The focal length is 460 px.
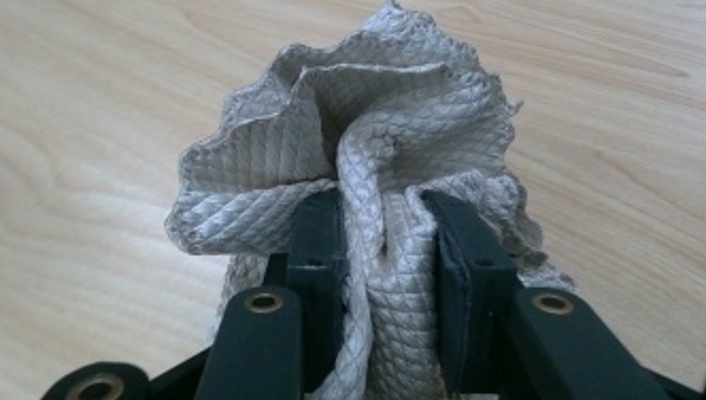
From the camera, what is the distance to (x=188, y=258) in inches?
6.57

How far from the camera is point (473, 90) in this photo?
0.099m

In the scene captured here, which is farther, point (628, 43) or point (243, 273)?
point (628, 43)

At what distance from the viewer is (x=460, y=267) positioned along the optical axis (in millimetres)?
78

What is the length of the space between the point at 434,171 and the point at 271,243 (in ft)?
0.137

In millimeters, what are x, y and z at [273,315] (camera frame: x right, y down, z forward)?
(-12, 17, 68)

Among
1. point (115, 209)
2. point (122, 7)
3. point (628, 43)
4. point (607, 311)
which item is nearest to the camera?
point (607, 311)

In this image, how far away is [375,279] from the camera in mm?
86

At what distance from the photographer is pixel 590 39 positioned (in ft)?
0.690

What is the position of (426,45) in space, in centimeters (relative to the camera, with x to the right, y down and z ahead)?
(1.7, -3.6, 10.7)

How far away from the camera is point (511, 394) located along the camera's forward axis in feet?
0.238

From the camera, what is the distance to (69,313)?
159 millimetres

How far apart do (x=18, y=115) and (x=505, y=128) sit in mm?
217

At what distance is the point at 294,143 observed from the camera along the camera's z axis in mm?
97

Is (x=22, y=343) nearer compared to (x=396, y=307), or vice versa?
(x=396, y=307)

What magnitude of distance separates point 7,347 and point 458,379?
15.7cm

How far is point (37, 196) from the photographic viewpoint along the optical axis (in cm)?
18.5

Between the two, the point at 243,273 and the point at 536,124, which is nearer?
the point at 243,273

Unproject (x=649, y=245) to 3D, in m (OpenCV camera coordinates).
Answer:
(0.101, 0.016, 0.160)

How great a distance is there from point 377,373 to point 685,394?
1.89 inches

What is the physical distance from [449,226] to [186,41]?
7.50 inches

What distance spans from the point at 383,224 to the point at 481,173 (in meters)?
0.031

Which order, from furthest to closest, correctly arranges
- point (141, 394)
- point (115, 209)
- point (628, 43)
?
point (628, 43)
point (115, 209)
point (141, 394)
